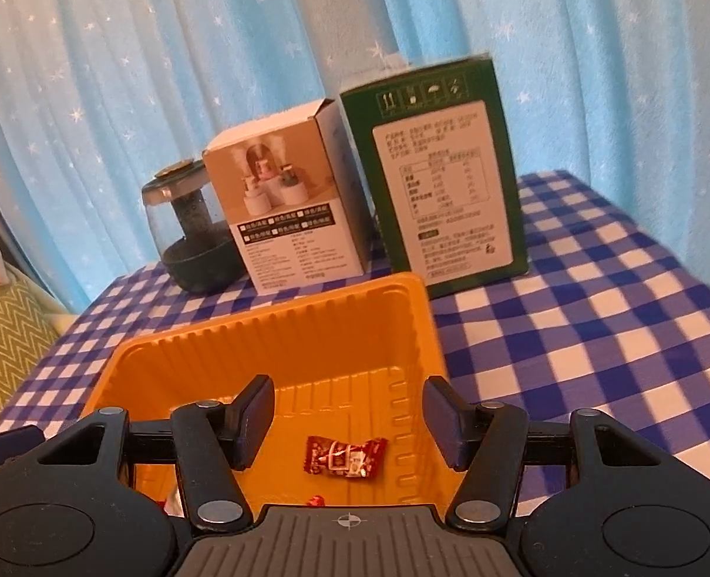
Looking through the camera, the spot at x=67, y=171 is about 96.5cm away.
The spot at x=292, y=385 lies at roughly 35.1cm from the camera.
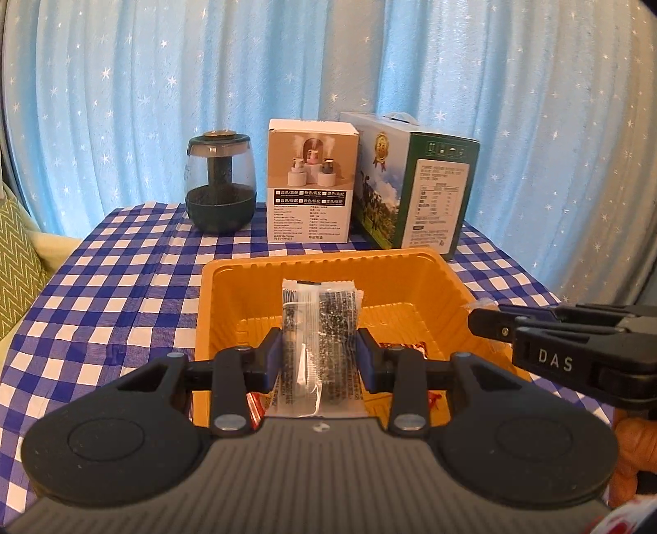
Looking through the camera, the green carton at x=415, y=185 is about 39.2cm away.
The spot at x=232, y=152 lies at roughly 46.2cm from the camera.
